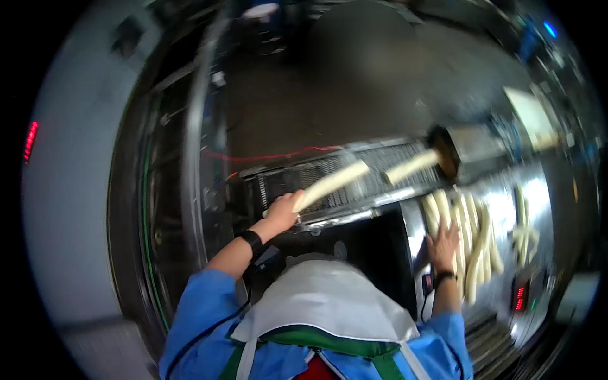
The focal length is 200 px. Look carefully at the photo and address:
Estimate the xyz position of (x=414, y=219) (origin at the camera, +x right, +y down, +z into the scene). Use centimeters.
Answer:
(33.1, 9.4, 60.6)

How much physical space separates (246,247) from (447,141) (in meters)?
0.748

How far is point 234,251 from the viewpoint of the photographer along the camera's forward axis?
37.5 centimetres

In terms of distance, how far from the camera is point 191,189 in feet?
2.111

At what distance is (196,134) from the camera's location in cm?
70.2

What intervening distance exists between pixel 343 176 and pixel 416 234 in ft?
1.053

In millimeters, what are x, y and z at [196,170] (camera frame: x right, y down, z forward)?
(-485, -88, 667)

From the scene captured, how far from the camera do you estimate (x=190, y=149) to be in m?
0.681

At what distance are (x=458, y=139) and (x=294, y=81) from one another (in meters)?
1.945

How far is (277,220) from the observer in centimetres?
49.0

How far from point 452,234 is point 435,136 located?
14.88 inches

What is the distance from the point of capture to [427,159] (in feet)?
2.155

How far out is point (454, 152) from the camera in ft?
1.893

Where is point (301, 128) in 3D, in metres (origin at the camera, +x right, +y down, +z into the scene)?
(-0.144, -0.578, 1.697)

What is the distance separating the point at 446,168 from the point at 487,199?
257mm

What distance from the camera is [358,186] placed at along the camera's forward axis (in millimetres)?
639

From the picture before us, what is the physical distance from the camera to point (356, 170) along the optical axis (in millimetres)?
636
